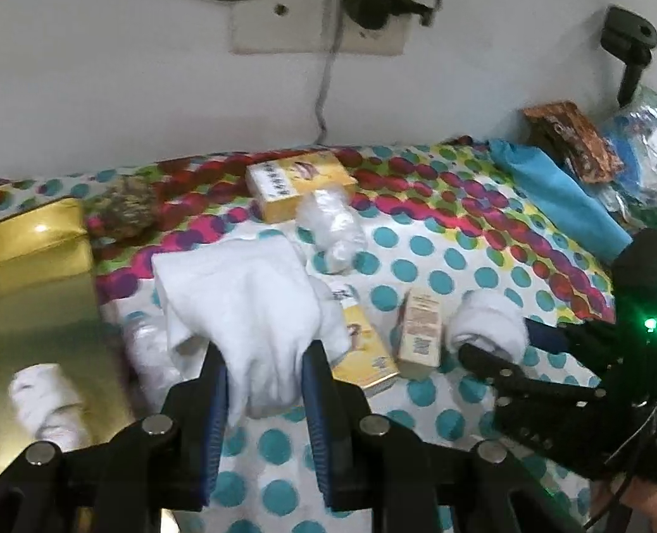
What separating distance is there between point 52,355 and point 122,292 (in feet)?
0.257

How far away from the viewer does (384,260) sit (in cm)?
34.3

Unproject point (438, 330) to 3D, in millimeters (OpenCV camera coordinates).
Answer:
(81, 47, 276)

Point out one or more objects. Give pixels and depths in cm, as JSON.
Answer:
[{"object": "gold box", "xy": [18, 291], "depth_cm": 25.1}, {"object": "white cloth", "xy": [252, 310], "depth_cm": 11.3}]

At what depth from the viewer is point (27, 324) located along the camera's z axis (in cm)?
23.8

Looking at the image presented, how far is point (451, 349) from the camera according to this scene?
0.260m

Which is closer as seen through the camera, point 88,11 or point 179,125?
point 88,11

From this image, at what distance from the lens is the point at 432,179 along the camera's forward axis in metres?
0.421

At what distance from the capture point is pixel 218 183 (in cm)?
36.7

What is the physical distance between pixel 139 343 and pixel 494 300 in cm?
24.7

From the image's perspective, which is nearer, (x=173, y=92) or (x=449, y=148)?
(x=173, y=92)

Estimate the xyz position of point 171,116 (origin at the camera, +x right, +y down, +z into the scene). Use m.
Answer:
(-0.153, -0.150, 0.343)

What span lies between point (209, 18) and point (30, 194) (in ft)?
0.865

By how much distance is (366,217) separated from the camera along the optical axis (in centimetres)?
36.9

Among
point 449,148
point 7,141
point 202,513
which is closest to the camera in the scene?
point 202,513

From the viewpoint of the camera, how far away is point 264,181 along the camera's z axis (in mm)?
336

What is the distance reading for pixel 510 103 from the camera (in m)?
0.448

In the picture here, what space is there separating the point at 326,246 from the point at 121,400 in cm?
19.8
